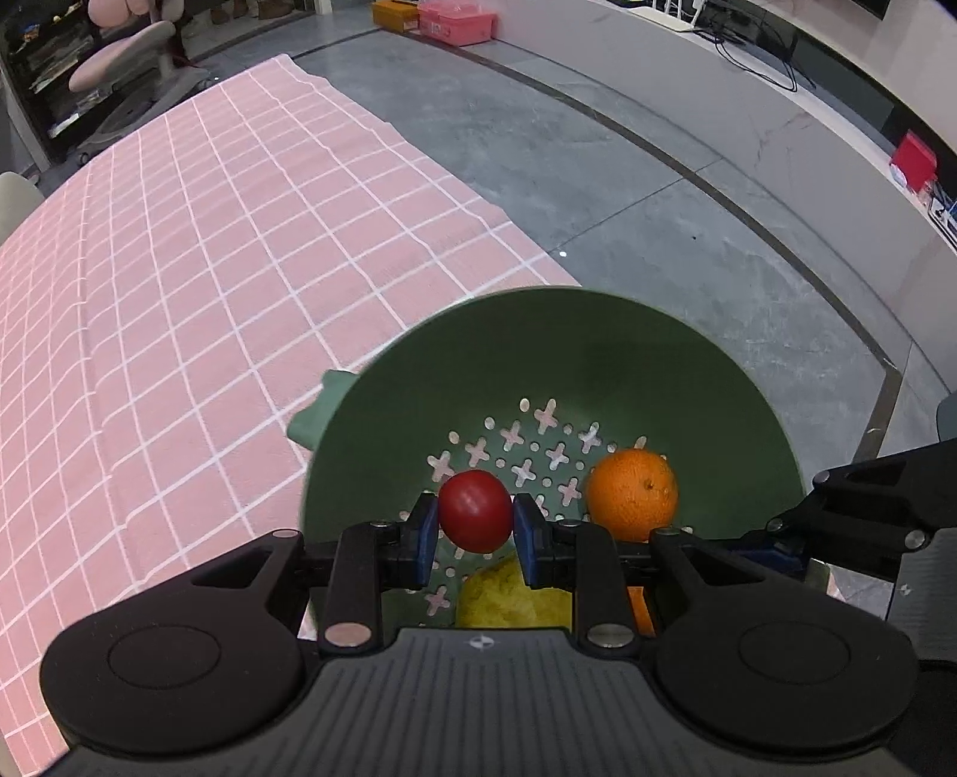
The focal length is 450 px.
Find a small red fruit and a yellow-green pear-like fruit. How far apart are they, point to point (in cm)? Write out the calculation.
Small red fruit: pixel (477, 508), depth ~ 14.5 cm
Yellow-green pear-like fruit: pixel (509, 597), depth ~ 15.6 cm
Gap across the image ~ 4.0 cm
Depth gap = 15.6 - 14.5 = 1.1 cm
Total distance = sqrt(gap across the image**2 + depth gap**2) = sqrt(4.0**2 + 1.1**2) = 4.1 cm
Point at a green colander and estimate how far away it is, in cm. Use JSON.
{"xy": [687, 371], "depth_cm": 19.1}
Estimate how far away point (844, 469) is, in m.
0.126
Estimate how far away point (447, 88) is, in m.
1.165
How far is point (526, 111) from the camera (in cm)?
110.2
